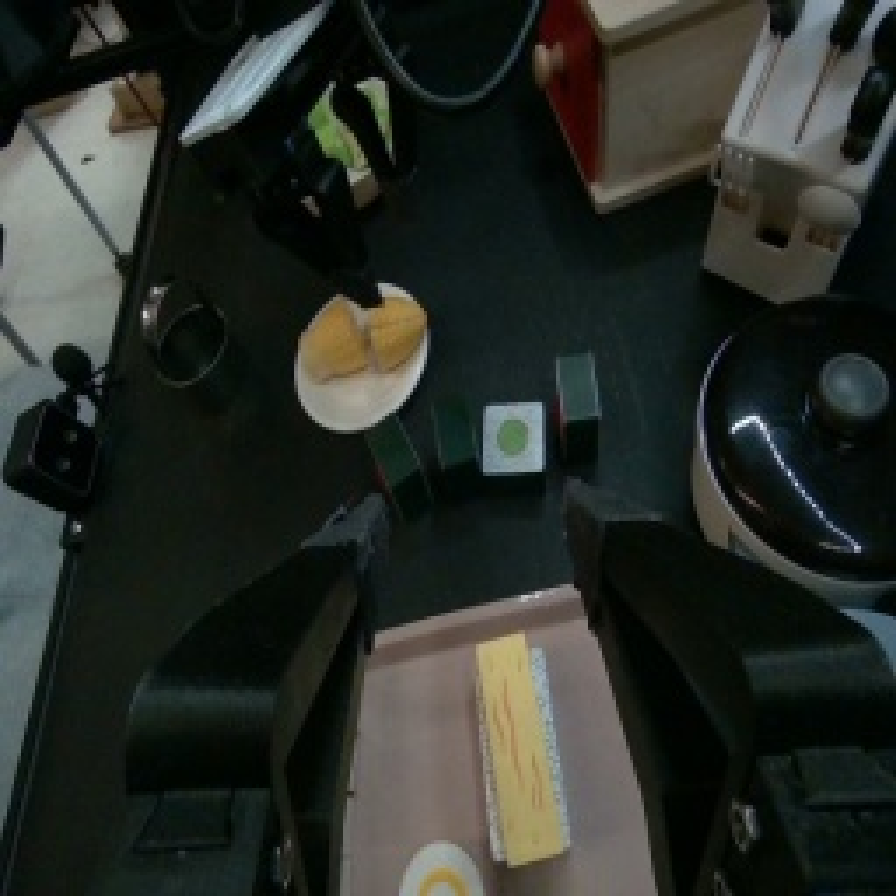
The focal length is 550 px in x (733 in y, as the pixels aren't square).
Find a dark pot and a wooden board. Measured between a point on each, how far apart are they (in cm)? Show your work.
Dark pot: at (824, 428), depth ≈ 23.9 cm
Wooden board: at (509, 719), depth ≈ 25.3 cm
Offset across the image ≈ 17.0 cm
Depth offset = 25.3 − 23.9 = 1.4 cm
Total distance = √(offset across the image² + depth offset²) = √(17.0² + 1.4²) = 17.1 cm
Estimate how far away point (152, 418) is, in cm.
41.8
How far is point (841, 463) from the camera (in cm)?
23.6
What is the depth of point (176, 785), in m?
0.069
